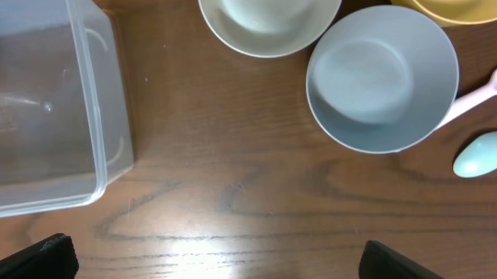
**Question:** Seen from the wrist camera, if the gripper carried a box over to the pale grey cup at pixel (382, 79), which way would the gripper move, right or left?
**Answer:** right

**Question:** To slip past the pale grey cup without contact, should the gripper travel along the right or left part of the frame?
**Answer:** left

